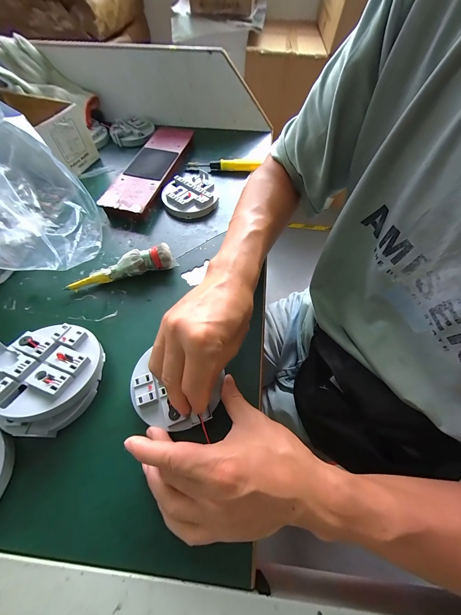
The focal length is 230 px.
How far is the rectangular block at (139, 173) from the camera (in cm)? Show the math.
Edges: (186, 129), (115, 215)
Physical span ≈ 22.8 cm
Span in pixels = sqrt((186 - 115)^2 + (215 - 129)^2) = 112 px
Depth = focal length * physical span / span in pixels = 230 * 22.8 / 112 = 46.8 cm
